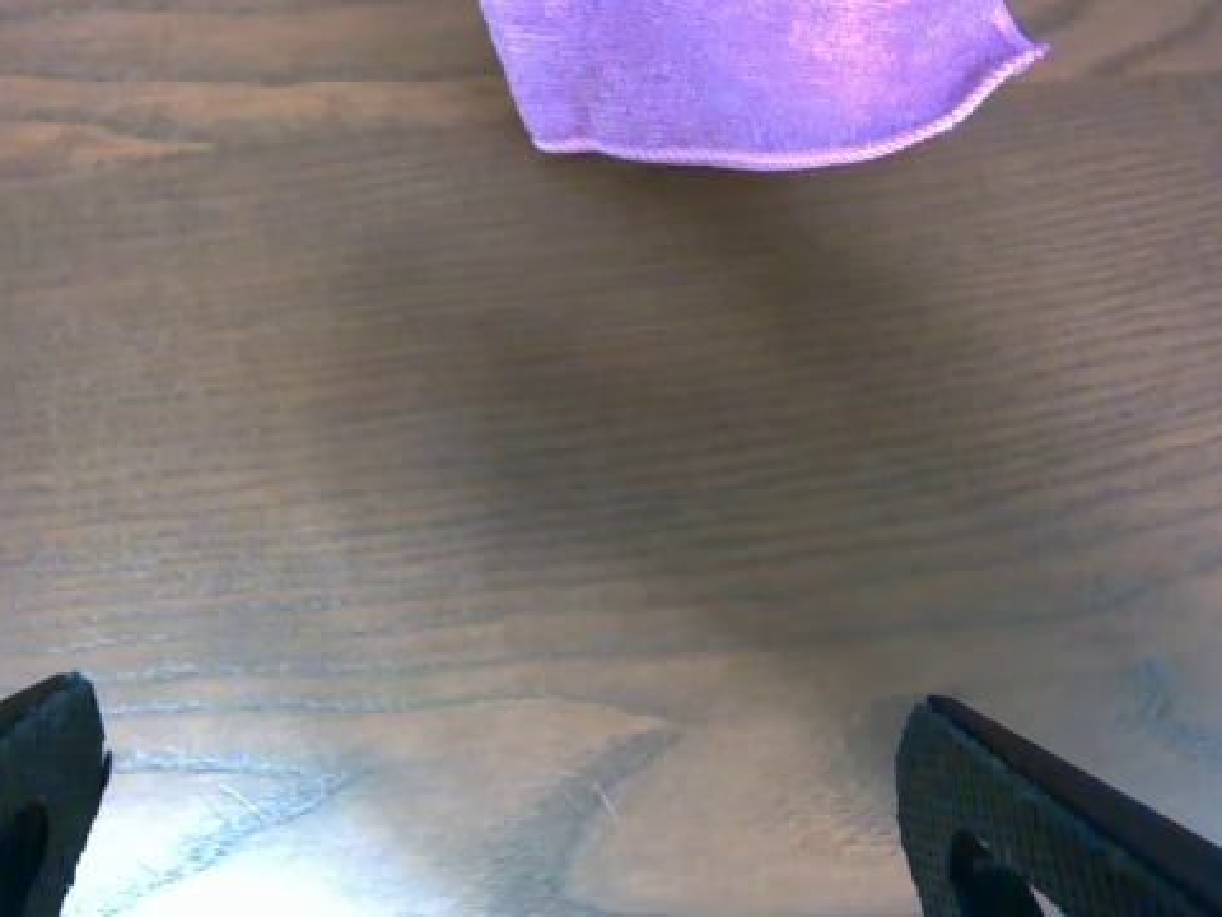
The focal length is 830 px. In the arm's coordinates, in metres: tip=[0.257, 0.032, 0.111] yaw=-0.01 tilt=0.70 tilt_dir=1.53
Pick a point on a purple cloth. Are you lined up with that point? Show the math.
Purple cloth: at (744, 85)
Spot straight below the gripper: (482, 715)
Gap right in the image ≈ 0.073 m
Gap up in the image ≈ 0.175 m
Image right, in the arm's axes = (cos(yaw), sin(yaw)) = (cos(-0.01), sin(-0.01)) = (1.000, -0.010)
Image up, in the arm's axes = (-sin(yaw), cos(yaw)) = (0.010, 1.000)
Move = gap right × image right + gap up × image up = 0.073 × (1.000, -0.010) + 0.175 × (0.010, 1.000) = (0.075, 0.174) m
Target = tip + move = (0.257, 0.032) + (0.075, 0.174) = (0.332, 0.206) m
Length of the move = √(0.075² + 0.174²) = 0.189 m
Lined up (within 0.02 m)? 0.189 ≥ 0.02, so no
